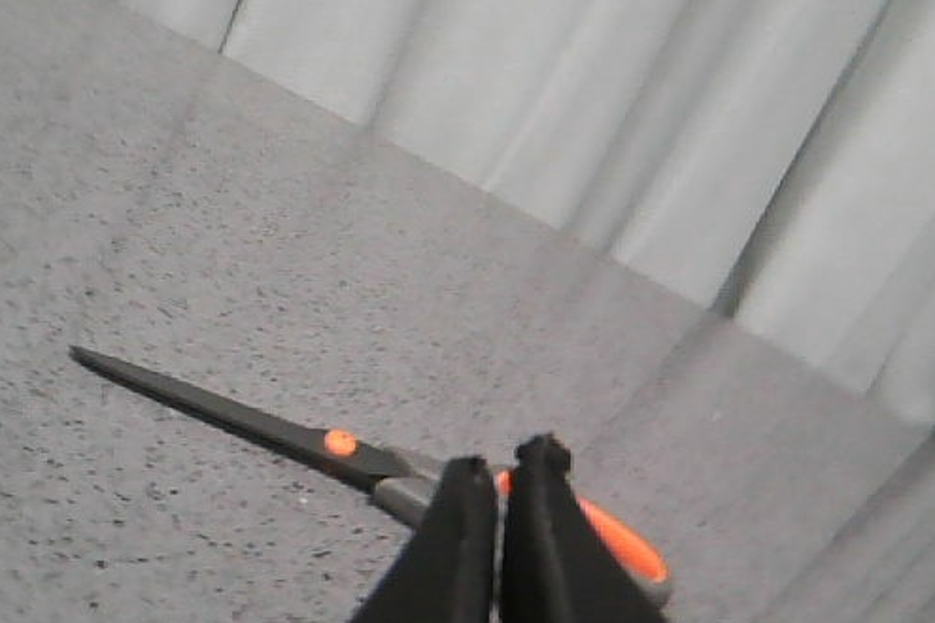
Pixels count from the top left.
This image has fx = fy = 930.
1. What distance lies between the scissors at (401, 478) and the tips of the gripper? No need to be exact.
Around 18 centimeters
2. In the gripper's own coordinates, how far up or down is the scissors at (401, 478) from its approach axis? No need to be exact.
9 centimeters down
